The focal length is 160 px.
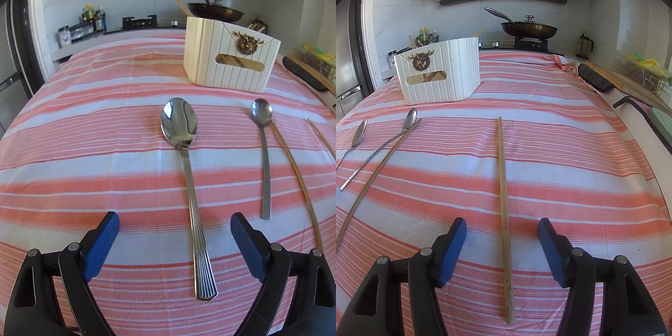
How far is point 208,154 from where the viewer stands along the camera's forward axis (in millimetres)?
162

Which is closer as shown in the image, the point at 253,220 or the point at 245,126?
the point at 253,220

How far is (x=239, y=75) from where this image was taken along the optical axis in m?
0.23

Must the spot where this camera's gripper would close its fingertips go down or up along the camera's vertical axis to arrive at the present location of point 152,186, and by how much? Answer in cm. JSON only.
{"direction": "up", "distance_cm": 2.1}

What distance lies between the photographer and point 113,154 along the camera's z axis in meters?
0.16

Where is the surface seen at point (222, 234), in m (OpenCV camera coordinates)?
(0.043, 0.053, 0.114)

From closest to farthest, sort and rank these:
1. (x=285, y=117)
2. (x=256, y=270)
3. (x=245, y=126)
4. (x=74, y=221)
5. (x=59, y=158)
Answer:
(x=256, y=270) → (x=74, y=221) → (x=59, y=158) → (x=245, y=126) → (x=285, y=117)

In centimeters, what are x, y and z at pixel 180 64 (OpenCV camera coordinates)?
(2.6, -24.0, 31.4)

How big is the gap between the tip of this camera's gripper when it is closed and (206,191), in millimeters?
35

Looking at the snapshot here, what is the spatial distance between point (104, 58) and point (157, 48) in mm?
173

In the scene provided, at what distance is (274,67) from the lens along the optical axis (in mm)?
416

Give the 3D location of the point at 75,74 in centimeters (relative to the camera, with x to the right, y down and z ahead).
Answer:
(-24.5, -24.8, 31.6)

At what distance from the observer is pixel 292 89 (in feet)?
0.99

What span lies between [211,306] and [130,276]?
0.210ft

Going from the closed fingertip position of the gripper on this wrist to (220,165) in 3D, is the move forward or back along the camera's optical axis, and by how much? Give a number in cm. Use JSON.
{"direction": "forward", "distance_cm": 2.4}

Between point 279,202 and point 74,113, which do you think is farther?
point 74,113

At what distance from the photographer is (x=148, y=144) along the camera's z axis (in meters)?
0.17

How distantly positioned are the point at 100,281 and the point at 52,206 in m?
0.09

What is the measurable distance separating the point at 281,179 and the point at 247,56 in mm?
206

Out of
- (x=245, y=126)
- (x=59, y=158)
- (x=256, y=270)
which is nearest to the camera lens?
(x=256, y=270)

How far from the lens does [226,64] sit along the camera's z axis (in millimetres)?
213

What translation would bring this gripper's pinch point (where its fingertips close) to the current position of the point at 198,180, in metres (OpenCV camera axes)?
(0.023, -0.026, 0.013)

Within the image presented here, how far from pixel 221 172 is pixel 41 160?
21.2cm

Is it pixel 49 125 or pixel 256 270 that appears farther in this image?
pixel 49 125

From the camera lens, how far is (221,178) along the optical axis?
144 mm

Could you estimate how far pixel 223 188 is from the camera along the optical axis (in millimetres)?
138

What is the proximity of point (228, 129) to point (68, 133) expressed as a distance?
0.21 metres
